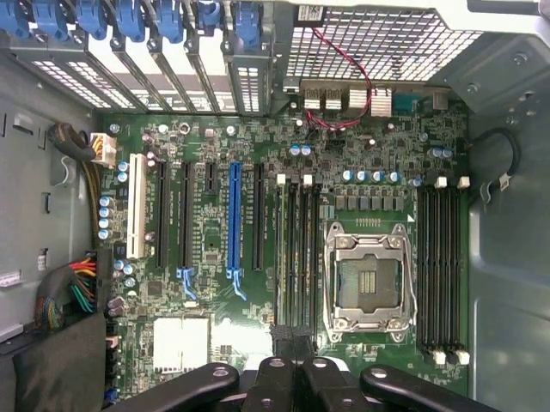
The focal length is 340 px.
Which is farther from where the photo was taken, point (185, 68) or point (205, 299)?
point (205, 299)

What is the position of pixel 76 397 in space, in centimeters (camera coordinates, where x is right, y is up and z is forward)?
(-13.3, -12.6, 22.4)

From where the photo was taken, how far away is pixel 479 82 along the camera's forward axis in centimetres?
22.9

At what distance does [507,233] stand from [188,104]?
272mm

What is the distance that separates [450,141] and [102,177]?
0.311 m

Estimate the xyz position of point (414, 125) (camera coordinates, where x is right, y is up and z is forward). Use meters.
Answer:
(0.127, 0.076, 0.304)

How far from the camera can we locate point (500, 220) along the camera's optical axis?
0.881ft

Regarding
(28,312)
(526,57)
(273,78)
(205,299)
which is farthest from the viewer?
(205,299)

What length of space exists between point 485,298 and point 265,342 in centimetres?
19.0

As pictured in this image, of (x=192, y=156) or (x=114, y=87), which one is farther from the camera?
(x=192, y=156)

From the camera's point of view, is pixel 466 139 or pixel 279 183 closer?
pixel 279 183

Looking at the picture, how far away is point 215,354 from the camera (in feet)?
0.950

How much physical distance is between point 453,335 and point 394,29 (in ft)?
0.830

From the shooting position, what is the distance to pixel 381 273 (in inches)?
11.61

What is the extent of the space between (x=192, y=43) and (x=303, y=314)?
0.730ft

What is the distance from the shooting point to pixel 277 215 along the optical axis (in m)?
0.296

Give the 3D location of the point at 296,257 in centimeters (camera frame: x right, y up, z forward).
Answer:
(1.9, -4.2, 29.4)

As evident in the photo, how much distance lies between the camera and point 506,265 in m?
0.260

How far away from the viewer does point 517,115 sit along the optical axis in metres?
0.244

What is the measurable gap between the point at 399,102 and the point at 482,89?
7.3 centimetres

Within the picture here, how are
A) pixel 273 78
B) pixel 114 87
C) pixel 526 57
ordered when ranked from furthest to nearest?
1. pixel 273 78
2. pixel 114 87
3. pixel 526 57

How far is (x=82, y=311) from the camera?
26.3cm

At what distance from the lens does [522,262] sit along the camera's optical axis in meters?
0.245
